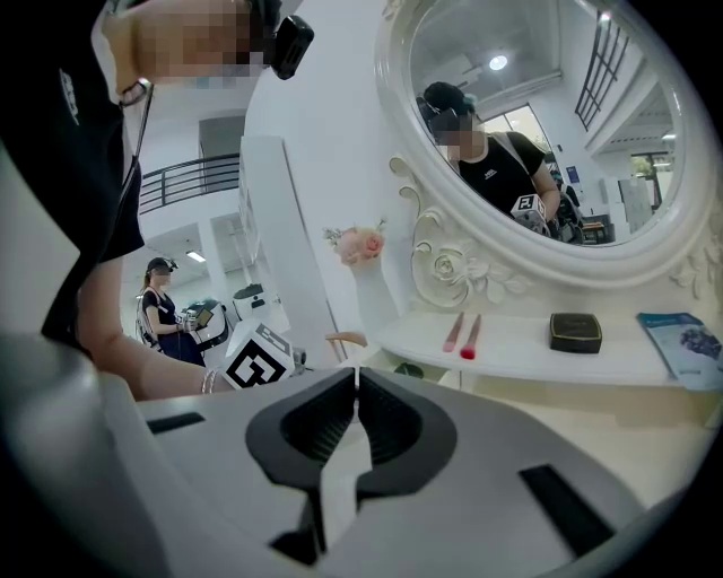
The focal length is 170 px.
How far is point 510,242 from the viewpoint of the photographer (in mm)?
186

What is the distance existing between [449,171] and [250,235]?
1.493 m

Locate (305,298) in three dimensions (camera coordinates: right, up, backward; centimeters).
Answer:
(-30.3, -7.5, -91.3)

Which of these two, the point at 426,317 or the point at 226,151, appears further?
the point at 226,151

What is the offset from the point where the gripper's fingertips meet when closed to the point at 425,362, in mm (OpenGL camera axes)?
(97, -56, -111)

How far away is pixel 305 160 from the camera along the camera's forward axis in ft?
2.184

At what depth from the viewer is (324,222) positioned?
0.701 meters

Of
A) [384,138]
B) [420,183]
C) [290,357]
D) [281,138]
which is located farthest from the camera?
[281,138]

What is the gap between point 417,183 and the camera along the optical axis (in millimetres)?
273

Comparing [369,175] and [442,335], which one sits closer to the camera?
[442,335]

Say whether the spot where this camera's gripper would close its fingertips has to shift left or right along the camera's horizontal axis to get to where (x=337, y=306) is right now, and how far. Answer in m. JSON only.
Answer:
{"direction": "left", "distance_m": 0.119}

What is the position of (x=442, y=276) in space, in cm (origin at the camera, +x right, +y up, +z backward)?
(14.3, 1.6, -28.2)

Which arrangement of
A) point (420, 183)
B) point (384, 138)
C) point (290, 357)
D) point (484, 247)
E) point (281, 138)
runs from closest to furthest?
point (290, 357)
point (484, 247)
point (420, 183)
point (384, 138)
point (281, 138)

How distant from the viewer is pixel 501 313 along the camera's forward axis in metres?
0.232

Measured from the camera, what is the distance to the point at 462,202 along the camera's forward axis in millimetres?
219

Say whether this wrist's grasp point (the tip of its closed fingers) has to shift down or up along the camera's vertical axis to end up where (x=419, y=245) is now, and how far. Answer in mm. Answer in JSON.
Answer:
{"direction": "up", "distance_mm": 130}

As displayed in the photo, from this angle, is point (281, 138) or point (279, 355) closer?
point (279, 355)

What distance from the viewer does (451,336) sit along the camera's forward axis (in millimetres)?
236

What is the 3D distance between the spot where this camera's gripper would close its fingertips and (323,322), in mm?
901

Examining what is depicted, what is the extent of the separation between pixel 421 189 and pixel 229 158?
398.2cm

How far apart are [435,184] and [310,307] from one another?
84.5cm

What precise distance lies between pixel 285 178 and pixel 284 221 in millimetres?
271

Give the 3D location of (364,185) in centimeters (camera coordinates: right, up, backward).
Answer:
(1.0, 26.7, -41.9)

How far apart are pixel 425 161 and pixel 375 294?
0.277 metres

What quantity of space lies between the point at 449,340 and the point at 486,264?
0.134 m

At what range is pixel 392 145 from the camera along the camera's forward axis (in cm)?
26.9

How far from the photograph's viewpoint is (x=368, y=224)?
18.33 inches
